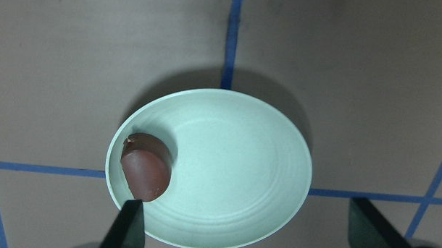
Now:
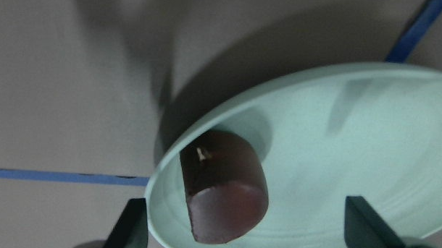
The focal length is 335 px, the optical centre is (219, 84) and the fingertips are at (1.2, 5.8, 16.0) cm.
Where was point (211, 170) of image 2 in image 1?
[134, 145]
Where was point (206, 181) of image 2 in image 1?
[131, 149]
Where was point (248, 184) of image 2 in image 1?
[155, 155]
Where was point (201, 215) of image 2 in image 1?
[129, 170]
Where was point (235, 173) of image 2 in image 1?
[148, 148]
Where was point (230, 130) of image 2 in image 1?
[151, 134]
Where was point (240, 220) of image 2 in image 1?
[152, 179]
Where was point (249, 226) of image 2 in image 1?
[159, 187]
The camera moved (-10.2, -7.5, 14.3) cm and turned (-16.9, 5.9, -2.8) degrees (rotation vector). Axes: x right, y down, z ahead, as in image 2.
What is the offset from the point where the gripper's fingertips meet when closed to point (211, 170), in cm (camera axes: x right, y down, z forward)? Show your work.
Same point in image 1: (134, 145)
Lens distortion: small
Corrected for the turn = (134, 145) rotated by (16.9, -5.9, 2.8) degrees = (96, 40)
Shift in y = 40 − 170 = -130 px
Pixels from centre = 40 − 84 = -44 px
Depth = (focal length × move down − pixels from centre × move ahead) / shift = (335 × (-7.5) − (-44) × 14.3) / (-130) = (-2512.5 − (-629.2)) / (-130) = -1883.3 / (-130) = 14.5 cm
Right of the camera = (x − centre x) × depth / focal length = (211 − 219) × 14.5 / 335 = -0.3 cm
Down from the camera = (y − centre y) × depth / focal length = (170 − 84) × 14.5 / 335 = 3.7 cm
Offset = (right, down, depth) − fingertips = (-0.3, 3.7, 14.5) − (1.2, 5.8, 16.0) = (-1.5, -2.1, -1.5) cm
Between the fingers? no
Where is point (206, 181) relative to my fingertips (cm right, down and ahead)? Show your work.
Same point in image 1: (131, 149)
Lens distortion: small
Corrected for the turn = (131, 149) rotated by (16.9, -5.9, 2.8) degrees = (93, 44)
Shift in y = 44 − 181 = -137 px
Pixels from centre = 44 − 84 = -40 px
Depth = (focal length × move down − pixels from centre × move ahead) / shift = (335 × (-7.5) − (-40) × 14.3) / (-137) = (-2512.5 − (-572)) / (-137) = -1940.5 / (-137) = 14.2 cm
Right of the camera = (x − centre x) × depth / focal length = (206 − 219) × 14.2 / 335 = -0.6 cm
Down from the camera = (y − centre y) × depth / focal length = (181 − 84) × 14.2 / 335 = 4.1 cm
Offset = (right, down, depth) − fingertips = (-0.6, 4.1, 14.2) − (1.2, 5.8, 16.0) = (-1.8, -1.7, -1.8) cm
Between the fingers? no
